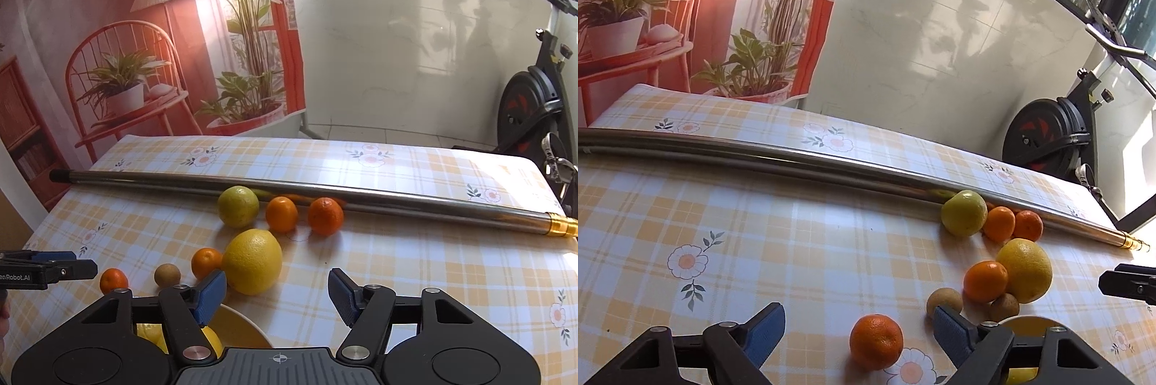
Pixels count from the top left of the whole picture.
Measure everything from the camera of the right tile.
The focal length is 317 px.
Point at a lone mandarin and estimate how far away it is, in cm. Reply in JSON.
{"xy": [876, 341], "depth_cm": 18.1}
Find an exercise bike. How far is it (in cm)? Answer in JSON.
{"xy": [1057, 134], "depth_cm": 106.3}
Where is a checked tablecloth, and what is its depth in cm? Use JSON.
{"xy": [653, 223], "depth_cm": 21.9}
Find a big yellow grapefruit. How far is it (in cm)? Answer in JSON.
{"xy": [1026, 269], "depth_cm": 24.9}
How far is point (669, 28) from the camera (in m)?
0.53
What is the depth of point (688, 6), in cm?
53.0
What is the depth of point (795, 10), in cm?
77.7
